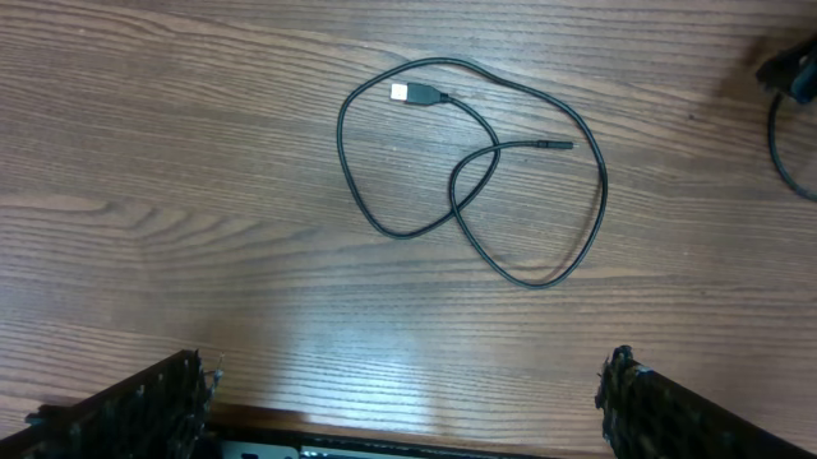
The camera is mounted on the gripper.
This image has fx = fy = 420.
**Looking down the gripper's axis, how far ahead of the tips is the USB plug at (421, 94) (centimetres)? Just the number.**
28.7

